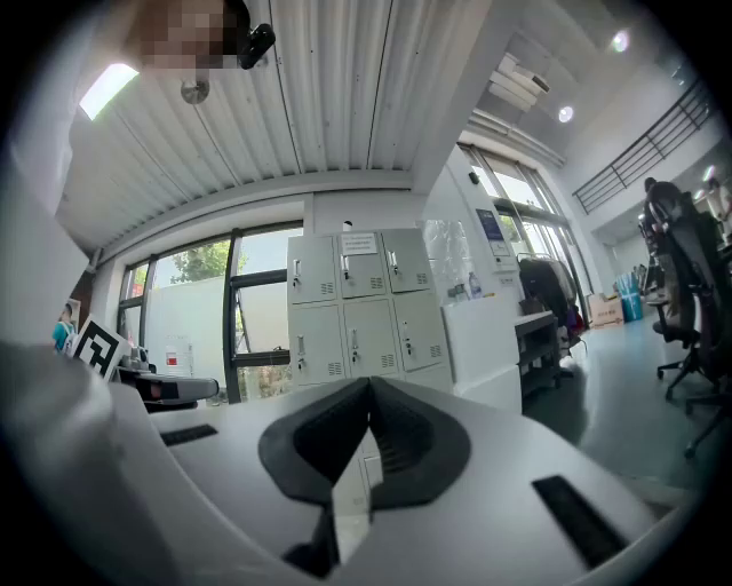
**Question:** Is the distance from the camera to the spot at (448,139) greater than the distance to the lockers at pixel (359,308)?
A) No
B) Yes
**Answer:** B

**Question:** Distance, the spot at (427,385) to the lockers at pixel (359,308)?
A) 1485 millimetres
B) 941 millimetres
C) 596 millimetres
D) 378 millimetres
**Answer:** C

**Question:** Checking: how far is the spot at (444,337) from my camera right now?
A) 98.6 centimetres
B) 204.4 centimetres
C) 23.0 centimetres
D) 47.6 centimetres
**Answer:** A

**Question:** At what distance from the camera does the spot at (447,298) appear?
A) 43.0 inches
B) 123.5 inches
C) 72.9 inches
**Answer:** A

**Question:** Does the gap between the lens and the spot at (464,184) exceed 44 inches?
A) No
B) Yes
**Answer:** B

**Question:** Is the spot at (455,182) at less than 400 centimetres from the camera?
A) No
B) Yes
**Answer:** B

